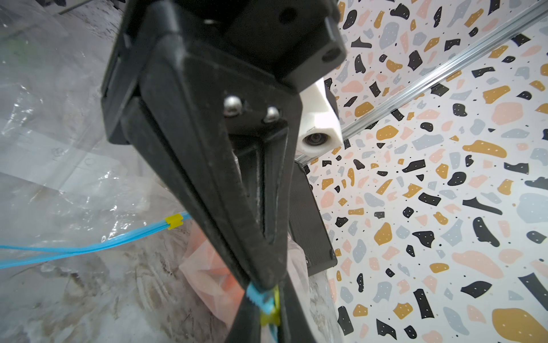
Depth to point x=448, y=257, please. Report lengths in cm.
44.5
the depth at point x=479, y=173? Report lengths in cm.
47.1
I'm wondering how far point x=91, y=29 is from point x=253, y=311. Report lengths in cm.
45.9
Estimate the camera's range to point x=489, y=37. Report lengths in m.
0.542
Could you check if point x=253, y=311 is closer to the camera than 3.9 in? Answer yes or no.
Yes
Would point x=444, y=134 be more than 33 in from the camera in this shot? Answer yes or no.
No
